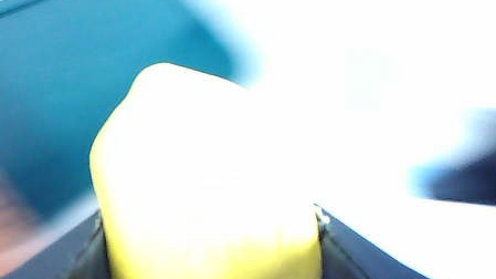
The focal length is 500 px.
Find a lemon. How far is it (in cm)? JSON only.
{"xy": [210, 264], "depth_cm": 10.0}
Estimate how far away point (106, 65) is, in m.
0.398
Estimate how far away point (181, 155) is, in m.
0.105
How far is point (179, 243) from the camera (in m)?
0.100
